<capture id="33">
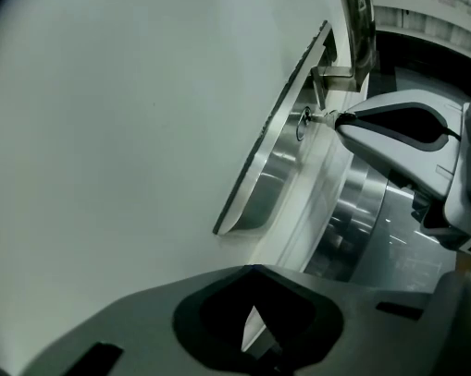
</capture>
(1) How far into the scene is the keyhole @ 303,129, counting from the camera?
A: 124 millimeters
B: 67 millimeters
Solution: A
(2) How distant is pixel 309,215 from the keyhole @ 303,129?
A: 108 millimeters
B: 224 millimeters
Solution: A
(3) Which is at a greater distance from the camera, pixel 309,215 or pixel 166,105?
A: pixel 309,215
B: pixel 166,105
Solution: A
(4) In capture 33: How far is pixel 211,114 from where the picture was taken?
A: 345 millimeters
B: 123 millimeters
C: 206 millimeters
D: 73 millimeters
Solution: D
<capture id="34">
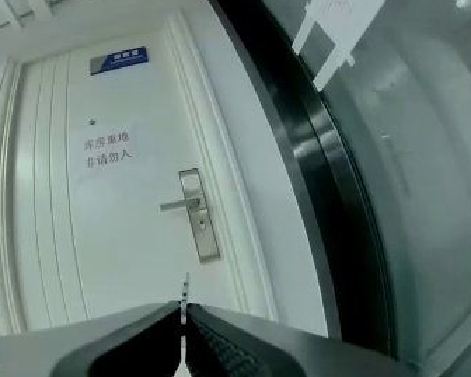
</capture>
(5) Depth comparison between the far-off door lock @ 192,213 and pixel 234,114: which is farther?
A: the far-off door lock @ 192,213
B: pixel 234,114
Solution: B
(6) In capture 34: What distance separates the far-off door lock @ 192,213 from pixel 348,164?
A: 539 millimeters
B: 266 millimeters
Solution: A
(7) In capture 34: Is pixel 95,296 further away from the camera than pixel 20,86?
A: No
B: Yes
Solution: A
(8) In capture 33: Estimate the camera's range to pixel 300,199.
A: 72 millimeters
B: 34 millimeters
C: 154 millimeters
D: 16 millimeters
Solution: C
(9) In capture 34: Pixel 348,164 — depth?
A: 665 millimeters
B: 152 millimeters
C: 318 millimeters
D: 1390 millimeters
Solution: A
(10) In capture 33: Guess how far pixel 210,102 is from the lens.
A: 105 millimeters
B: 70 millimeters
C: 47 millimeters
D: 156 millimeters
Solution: B
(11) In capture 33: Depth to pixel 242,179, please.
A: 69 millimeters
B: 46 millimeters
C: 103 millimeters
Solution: C
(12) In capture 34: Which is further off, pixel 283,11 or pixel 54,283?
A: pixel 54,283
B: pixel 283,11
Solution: B
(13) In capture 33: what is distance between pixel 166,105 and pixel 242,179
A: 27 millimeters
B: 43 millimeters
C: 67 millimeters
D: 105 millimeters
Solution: C
